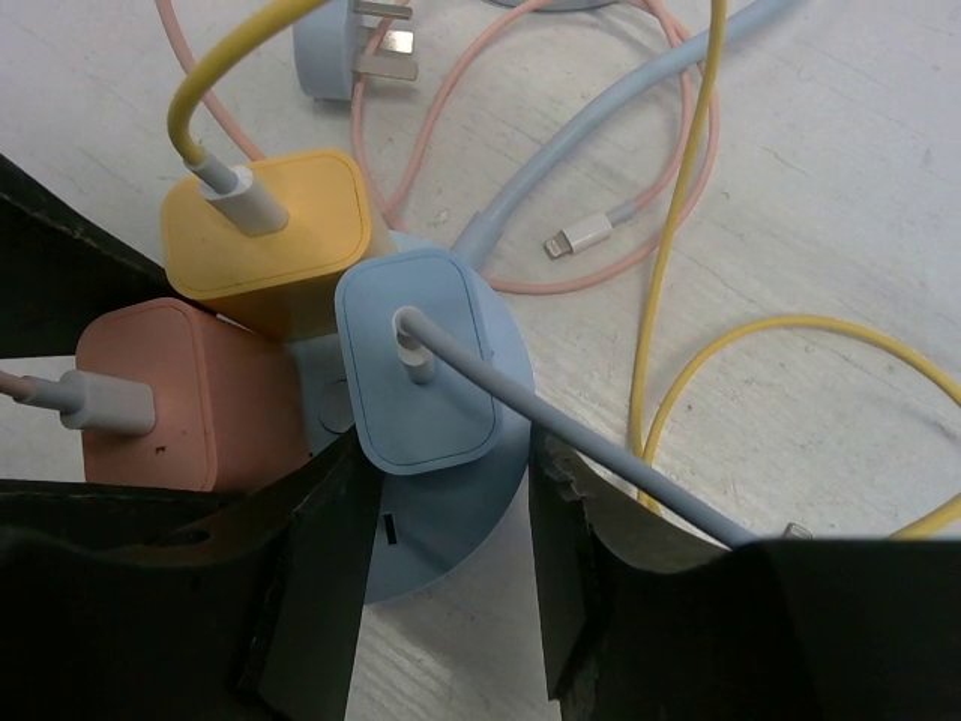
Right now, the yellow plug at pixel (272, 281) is 60 millimeters from the gripper tips.
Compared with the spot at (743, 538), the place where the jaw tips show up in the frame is higher.
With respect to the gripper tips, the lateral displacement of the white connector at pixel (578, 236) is 35 millimeters right.
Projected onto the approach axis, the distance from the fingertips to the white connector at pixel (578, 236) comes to 62 millimeters.
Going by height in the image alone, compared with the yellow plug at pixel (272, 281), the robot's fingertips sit lower.
